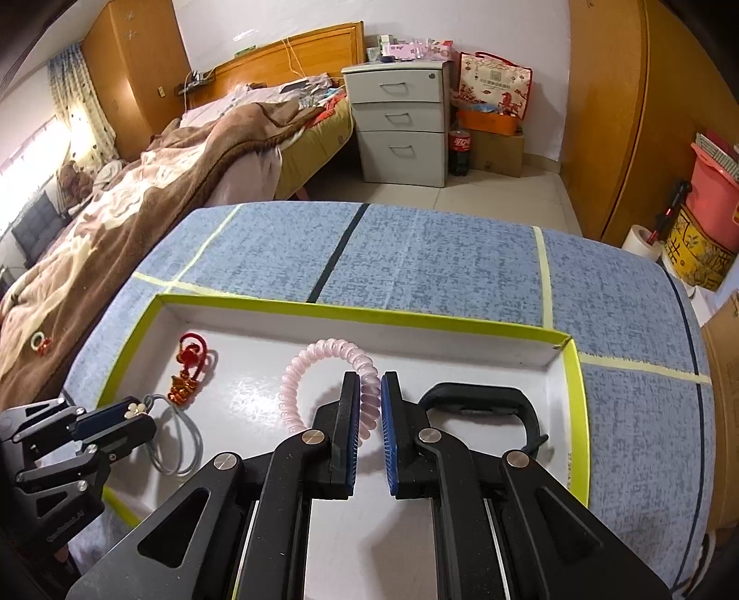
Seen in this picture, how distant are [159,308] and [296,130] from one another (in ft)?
2.985

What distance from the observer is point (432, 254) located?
198 millimetres

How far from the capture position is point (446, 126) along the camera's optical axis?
972mm

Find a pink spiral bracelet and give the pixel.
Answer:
(300, 379)

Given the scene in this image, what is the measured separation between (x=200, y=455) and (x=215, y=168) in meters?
0.643

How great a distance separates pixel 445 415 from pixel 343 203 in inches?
8.19

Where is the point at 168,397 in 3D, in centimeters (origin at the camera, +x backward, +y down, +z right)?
(-15.0, 5.8, -13.3)

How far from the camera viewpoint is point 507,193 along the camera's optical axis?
1107 mm

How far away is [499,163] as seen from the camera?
116.8cm

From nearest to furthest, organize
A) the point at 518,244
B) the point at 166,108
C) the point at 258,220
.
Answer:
the point at 518,244 < the point at 258,220 < the point at 166,108

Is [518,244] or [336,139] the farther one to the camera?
[336,139]

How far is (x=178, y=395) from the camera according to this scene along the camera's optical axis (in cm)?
15.1

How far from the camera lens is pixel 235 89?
51.10 inches

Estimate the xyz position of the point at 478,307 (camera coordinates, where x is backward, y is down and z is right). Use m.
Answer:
(-0.167, -0.002, 0.069)

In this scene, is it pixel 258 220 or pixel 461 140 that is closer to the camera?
pixel 258 220

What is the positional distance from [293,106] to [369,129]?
346mm

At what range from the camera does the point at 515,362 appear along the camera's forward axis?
13.6cm

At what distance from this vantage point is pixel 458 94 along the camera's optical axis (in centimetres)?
99.8
